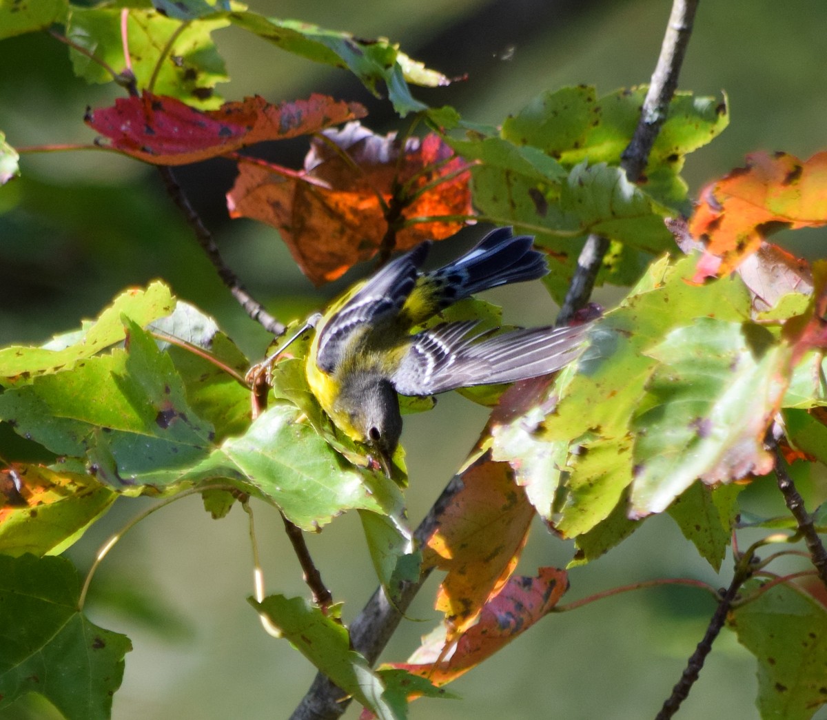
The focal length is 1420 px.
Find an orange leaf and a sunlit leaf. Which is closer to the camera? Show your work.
Orange leaf: at (209, 129), depth ≈ 41.6 cm
Sunlit leaf: at (355, 198), depth ≈ 47.4 cm
Comparison: 41.6 < 47.4
Closer to the camera: orange leaf
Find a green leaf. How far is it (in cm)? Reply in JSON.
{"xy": [613, 125], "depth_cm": 44.9}
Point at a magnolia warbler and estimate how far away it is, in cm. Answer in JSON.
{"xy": [434, 354], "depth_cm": 47.0}
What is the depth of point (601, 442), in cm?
34.1
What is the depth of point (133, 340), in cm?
37.1
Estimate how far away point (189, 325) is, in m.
0.413
